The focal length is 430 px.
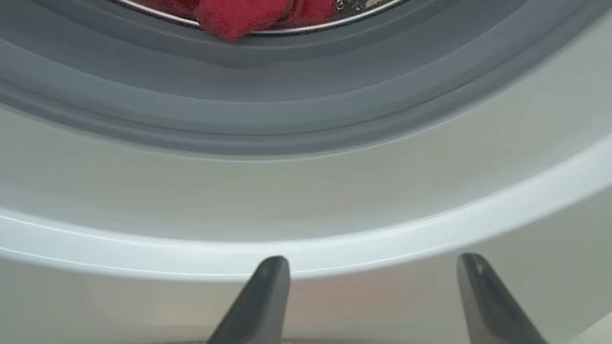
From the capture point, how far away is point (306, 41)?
18.3 cm

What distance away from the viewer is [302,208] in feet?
0.677

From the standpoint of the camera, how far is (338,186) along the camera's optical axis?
19.6 centimetres

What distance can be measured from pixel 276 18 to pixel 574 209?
162 millimetres

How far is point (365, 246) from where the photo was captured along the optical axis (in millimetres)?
214

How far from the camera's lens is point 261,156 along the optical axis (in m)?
0.182

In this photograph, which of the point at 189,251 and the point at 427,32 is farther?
the point at 189,251

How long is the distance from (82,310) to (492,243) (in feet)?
0.703

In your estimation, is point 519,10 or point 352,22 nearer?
point 519,10

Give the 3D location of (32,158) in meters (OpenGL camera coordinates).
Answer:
(-0.103, 0.005, -0.176)

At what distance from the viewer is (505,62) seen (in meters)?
0.148

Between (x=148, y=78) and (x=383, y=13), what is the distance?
95mm

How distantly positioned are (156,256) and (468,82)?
0.538 feet

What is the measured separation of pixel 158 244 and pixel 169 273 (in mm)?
15

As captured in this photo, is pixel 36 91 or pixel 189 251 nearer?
pixel 36 91

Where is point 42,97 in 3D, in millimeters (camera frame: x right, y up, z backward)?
(-88, 25, -157)

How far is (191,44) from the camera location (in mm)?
184

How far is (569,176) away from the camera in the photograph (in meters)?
0.178

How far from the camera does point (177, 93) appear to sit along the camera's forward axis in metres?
0.162

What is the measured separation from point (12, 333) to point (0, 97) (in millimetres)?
160

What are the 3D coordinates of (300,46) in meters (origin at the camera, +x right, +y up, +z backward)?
(-0.001, 0.052, -0.181)
